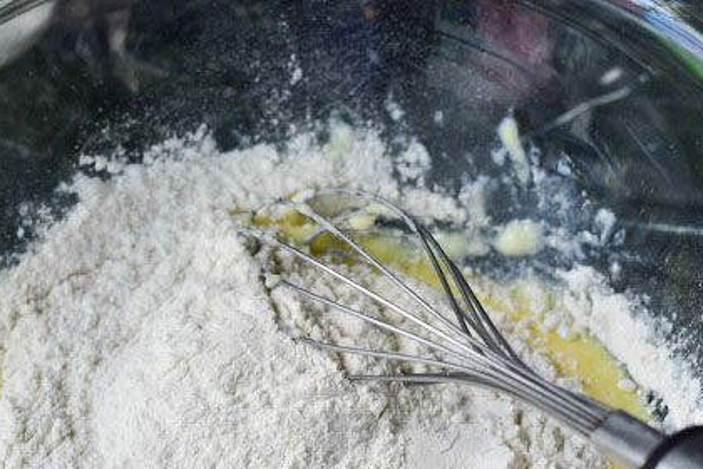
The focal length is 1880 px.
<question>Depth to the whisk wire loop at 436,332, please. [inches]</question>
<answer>14.1 inches</answer>
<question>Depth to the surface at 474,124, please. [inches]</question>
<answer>16.2 inches</answer>
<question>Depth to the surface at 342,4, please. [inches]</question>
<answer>15.9 inches</answer>
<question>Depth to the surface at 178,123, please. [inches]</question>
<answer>16.3 inches</answer>
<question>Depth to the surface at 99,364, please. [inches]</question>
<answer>15.1 inches</answer>
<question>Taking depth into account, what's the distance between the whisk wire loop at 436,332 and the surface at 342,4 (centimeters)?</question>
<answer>8.7 centimeters</answer>
